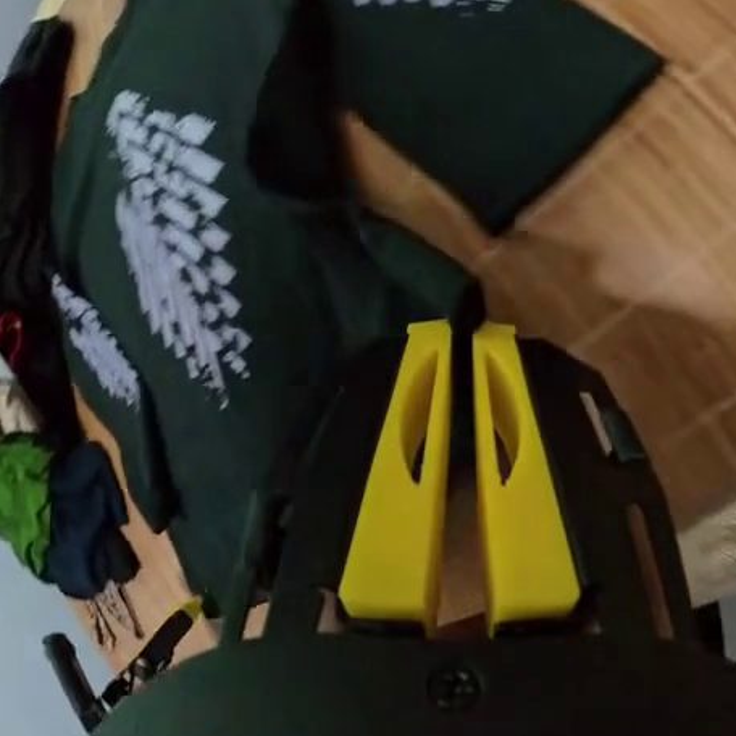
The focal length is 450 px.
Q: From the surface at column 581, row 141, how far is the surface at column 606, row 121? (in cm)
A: 1.9 cm
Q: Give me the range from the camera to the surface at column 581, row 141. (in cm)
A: 22.4 cm
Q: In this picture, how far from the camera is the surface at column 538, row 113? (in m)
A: 0.237 m
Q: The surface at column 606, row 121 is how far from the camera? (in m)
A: 0.213 m
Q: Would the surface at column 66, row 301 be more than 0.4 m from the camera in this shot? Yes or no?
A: Yes
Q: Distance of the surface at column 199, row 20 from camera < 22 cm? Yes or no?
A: No
